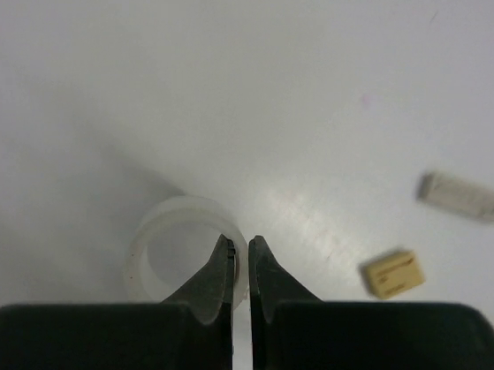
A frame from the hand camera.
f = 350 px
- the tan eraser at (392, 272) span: 3 cm
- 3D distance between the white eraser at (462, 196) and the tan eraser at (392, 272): 7 cm
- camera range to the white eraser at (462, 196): 23 cm
